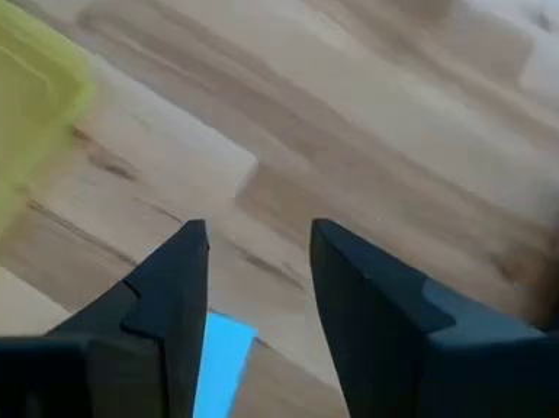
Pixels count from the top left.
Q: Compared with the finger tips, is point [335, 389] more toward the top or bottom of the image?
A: bottom
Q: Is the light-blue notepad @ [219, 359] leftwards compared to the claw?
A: yep
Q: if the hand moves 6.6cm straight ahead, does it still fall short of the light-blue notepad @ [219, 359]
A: yep
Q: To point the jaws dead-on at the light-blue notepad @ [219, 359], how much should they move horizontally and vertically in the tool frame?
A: left: 1.2cm / down: 13.7cm
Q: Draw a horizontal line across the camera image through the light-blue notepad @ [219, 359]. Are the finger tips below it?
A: nope
